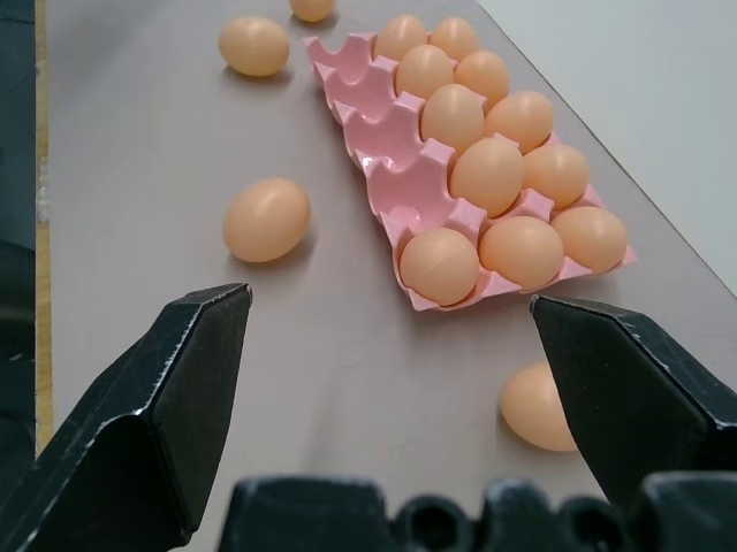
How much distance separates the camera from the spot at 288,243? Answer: The camera sees the spot at 288,243 at a depth of 22.8cm.
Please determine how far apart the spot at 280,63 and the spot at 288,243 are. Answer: The actual distance between the spot at 280,63 and the spot at 288,243 is close to 16.5cm.
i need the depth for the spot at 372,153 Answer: The distance between the lens and the spot at 372,153 is 27.9cm.
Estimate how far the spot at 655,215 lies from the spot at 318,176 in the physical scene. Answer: The distance of the spot at 318,176 from the spot at 655,215 is about 23.5cm.
